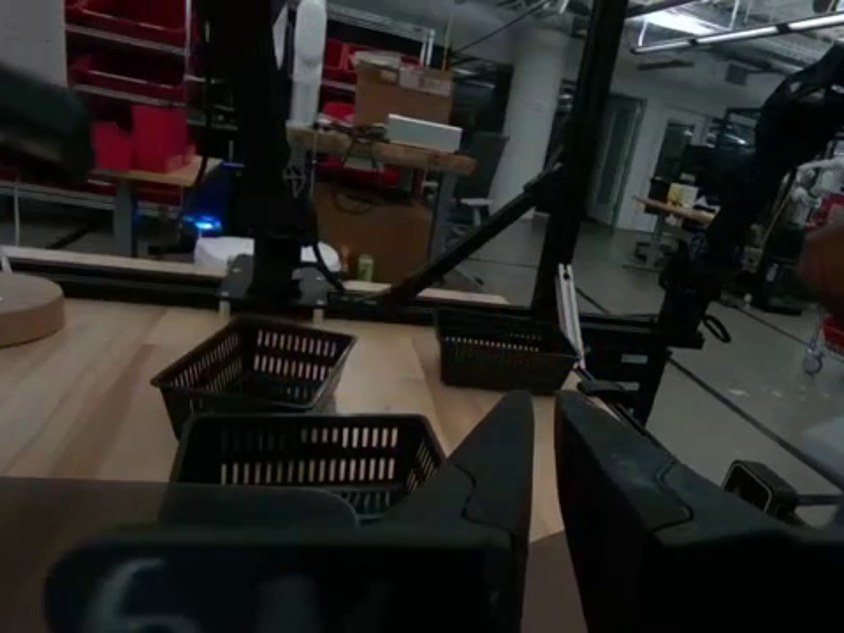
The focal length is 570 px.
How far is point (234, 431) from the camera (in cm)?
36.1
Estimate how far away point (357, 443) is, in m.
0.396
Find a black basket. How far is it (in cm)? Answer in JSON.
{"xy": [262, 368], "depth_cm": 54.7}
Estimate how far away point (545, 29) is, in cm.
411.1
